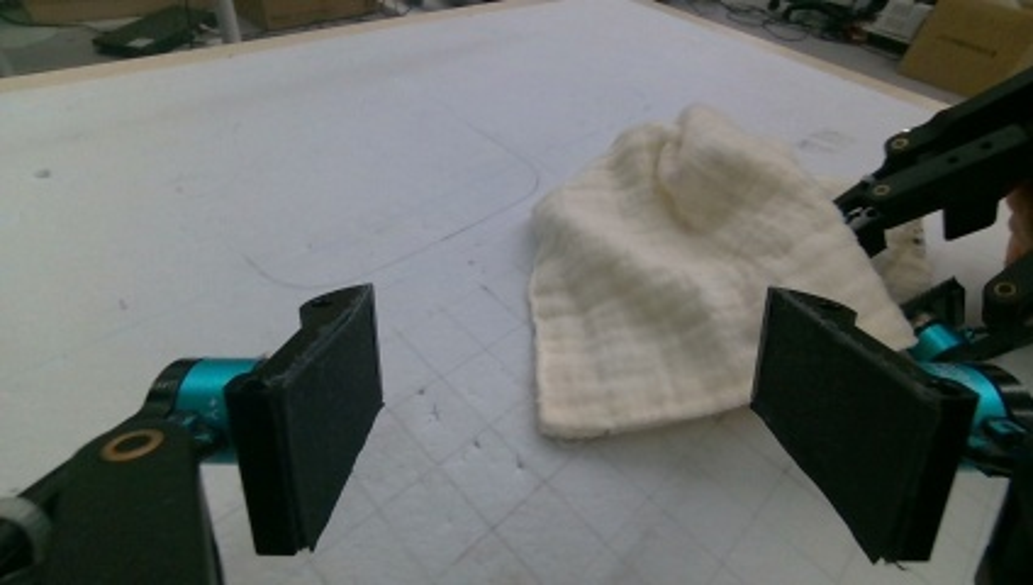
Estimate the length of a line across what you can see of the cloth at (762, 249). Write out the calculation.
Physical size ≈ 17.2 cm
Edge pixels: (529, 292), (918, 221)
Apparent size = sqrt((918 - 529)^2 + (292 - 221)^2) = 395 px
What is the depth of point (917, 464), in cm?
6.4
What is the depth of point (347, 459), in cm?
8.3
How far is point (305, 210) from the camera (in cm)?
23.1
